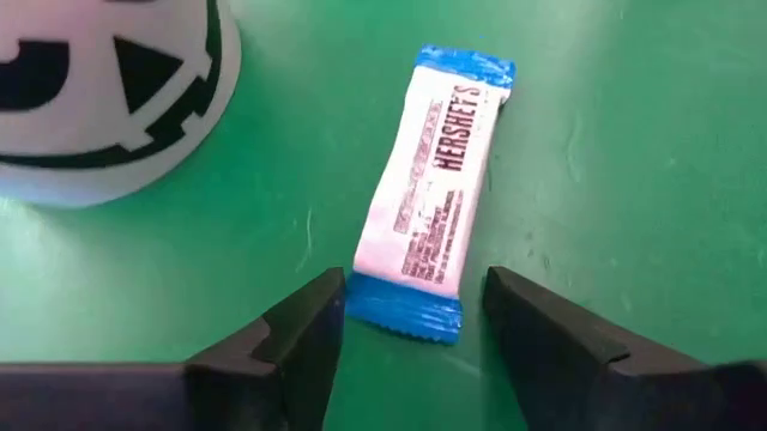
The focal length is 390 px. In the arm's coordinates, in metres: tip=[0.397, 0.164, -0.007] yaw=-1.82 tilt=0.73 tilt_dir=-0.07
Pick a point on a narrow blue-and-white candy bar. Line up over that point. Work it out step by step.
Narrow blue-and-white candy bar: pixel (432, 192)
Going straight down, the gripper lands at: (421, 286)
Gap right in the image ≈ 0.004 m
Gap up in the image ≈ 0.024 m
Image right, in the arm's axes = (cos(yaw), sin(yaw)) = (cos(-1.82), sin(-1.82)) = (-0.247, -0.969)
Image up, in the arm's axes = (-sin(yaw), cos(yaw)) = (0.969, -0.247)
Move = gap right × image right + gap up × image up = 0.004 × (-0.247, -0.969) + 0.024 × (0.969, -0.247) = (0.022, -0.010) m
Target = tip + move = (0.397, 0.164) + (0.022, -0.010) = (0.419, 0.154) m
Length of the move = √(0.022² + (-0.010)²) = 0.024 m
Lined up already (within 0.02 m)? 0.024 ≥ 0.02, so no
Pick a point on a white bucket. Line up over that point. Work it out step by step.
White bucket: pixel (108, 108)
Going straight down, the gripper lands at: (421, 286)
Gap right in the image ≈ -0.080 m
Gap up in the image ≈ 0.043 m
Image right, in the arm's axes = (cos(yaw), sin(yaw)) = (cos(-1.82), sin(-1.82)) = (-0.247, -0.969)
Image up, in the arm's axes = (-sin(yaw), cos(yaw)) = (0.969, -0.247)
Move = gap right × image right + gap up × image up = -0.080 × (-0.247, -0.969) + 0.043 × (0.969, -0.247) = (0.061, 0.067) m
Target = tip + move = (0.397, 0.164) + (0.061, 0.067) = (0.458, 0.231) m
Length of the move = √(0.061² + 0.067²) = 0.091 m
Lined up already (within 0.02 m)? 0.091 ≥ 0.02, so no
